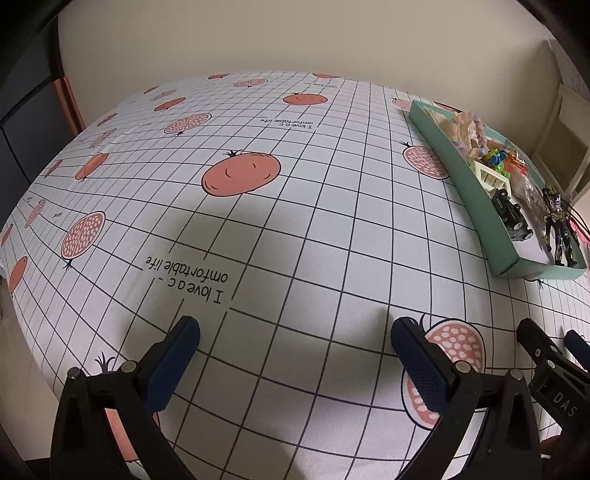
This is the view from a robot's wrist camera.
* **closest between pixel (235, 142) and pixel (322, 380):** pixel (322, 380)
* **depth offset pixel (460, 99) relative to pixel (219, 240):** 20.2 centimetres
* **pixel (381, 429) z distance from camera:** 8.3 centimetres
* **pixel (295, 366) distance from viewpoint:** 10.4 centimetres
* **pixel (470, 297) depth from viewpoint:** 12.0 centimetres
* **spatial distance pixel (295, 366) to pixel (235, 142):** 22.2 centimetres
* **pixel (381, 429) to pixel (322, 380) straight line:** 4.3 centimetres
